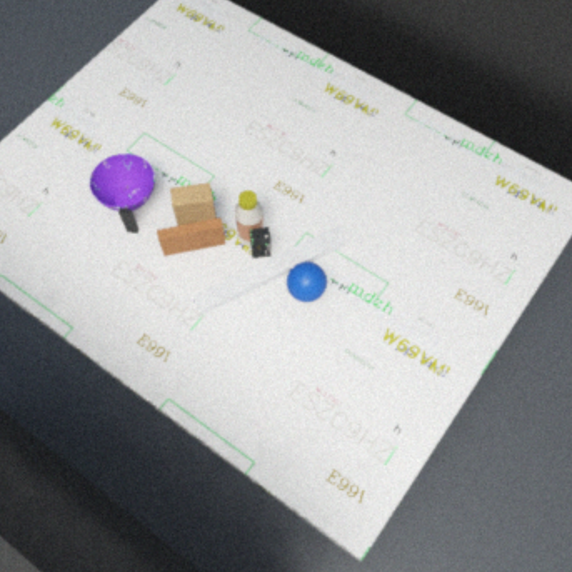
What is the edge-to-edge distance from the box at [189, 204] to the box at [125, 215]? 7.1 cm
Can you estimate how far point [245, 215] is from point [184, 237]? 11.1 cm
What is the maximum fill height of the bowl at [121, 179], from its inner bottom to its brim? 5.2 cm
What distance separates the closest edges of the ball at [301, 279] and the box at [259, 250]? 5.5 cm
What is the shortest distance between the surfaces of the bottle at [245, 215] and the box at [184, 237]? 2.3 cm
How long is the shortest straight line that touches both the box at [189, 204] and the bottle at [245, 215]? 3.2 cm
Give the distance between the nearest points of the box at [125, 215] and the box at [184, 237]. 5.2 cm
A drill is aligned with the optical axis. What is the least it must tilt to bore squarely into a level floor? 28 degrees
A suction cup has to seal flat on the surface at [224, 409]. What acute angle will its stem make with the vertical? 0 degrees
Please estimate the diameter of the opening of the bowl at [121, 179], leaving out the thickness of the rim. 10.8 cm
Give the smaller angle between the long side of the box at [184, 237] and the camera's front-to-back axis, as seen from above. 77 degrees
